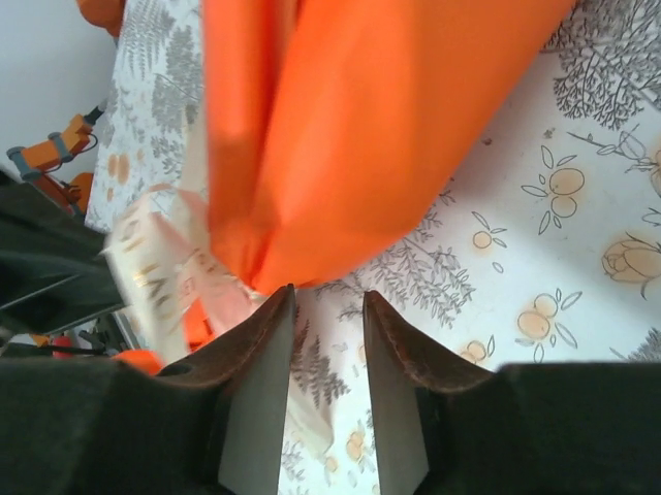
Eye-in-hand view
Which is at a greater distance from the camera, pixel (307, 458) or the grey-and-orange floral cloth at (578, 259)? pixel (307, 458)
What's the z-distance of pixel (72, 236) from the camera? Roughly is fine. 0.16 m
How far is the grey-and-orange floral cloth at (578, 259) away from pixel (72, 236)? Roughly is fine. 0.20 m
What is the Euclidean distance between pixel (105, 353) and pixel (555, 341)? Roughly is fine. 0.51 m
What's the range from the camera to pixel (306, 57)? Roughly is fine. 0.16 m
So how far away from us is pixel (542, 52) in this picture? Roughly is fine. 0.17 m
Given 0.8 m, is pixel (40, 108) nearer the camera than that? yes
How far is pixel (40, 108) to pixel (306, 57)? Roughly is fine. 0.58 m
